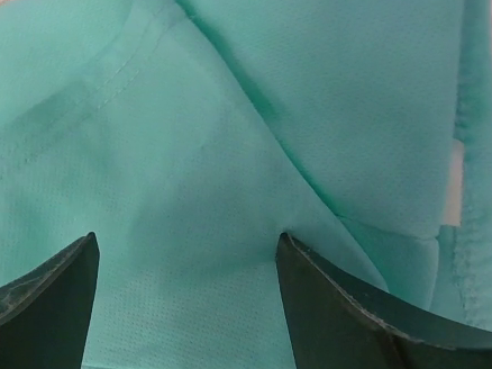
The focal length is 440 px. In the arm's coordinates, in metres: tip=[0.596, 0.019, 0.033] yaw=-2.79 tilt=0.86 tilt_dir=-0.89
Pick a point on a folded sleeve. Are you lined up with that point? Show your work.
Folded sleeve: pixel (116, 152)
Going straight down, the gripper lands at: (194, 243)
Error right in the picture ≈ -0.033 m
Error up in the picture ≈ 0.033 m
Picture right, in the arm's axes = (cos(yaw), sin(yaw)) = (cos(-2.79), sin(-2.79)) = (-0.939, -0.344)
Picture up, in the arm's axes = (-sin(yaw), cos(yaw)) = (0.344, -0.939)
Move = error right · picture right + error up · picture up = -0.033 · (-0.939, -0.344) + 0.033 · (0.344, -0.939) = (0.042, -0.020) m
Target = tip + move = (0.596, 0.019) + (0.042, -0.020) = (0.638, -0.001) m
Length of the move = √(0.042² + (-0.020)²) = 0.047 m
Lined up (within 0.02 m)? 0.047 ≥ 0.02, so no
